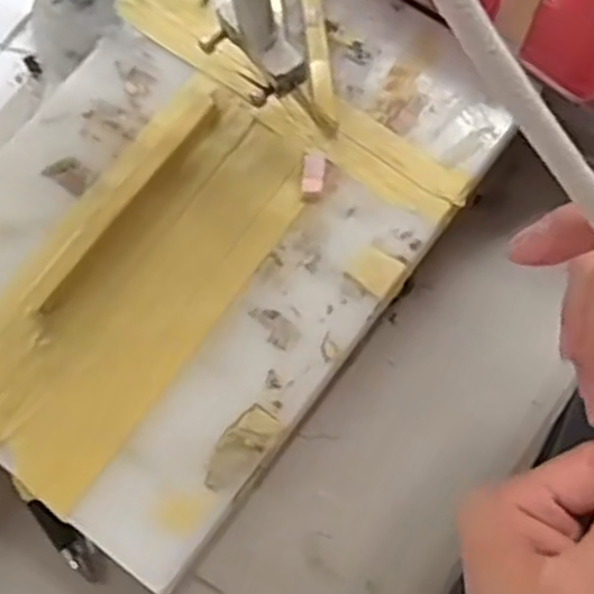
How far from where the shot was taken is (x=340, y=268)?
0.38 metres

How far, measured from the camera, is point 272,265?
15.18 inches

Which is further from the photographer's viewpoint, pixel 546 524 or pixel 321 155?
pixel 321 155

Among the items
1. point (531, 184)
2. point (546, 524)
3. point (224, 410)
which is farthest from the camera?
point (531, 184)

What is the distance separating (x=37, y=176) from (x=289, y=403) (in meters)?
0.17

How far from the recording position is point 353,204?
39.0 cm

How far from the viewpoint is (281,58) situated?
0.36m

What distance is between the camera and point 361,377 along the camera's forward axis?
0.43 metres

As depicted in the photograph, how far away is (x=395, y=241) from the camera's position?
384mm

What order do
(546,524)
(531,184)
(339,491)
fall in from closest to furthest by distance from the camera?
(546,524) < (339,491) < (531,184)

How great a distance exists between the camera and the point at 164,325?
0.38 meters

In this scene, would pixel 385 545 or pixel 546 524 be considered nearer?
pixel 546 524

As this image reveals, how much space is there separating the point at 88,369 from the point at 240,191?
10.9cm

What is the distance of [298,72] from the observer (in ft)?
1.17

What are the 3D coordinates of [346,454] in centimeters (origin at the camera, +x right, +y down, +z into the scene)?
(2.6, 8.1, 41.8)

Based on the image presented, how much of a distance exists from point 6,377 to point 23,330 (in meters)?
0.02

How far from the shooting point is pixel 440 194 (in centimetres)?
38.7

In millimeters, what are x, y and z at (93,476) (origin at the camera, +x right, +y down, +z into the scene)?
(-89, 80, 368)

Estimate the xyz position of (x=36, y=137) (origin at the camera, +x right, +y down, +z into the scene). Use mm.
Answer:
(-129, -79, 417)

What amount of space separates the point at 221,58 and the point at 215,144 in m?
0.05

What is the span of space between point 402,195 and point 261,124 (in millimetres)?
79

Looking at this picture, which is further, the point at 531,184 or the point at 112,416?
the point at 531,184

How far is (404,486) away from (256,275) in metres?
0.13
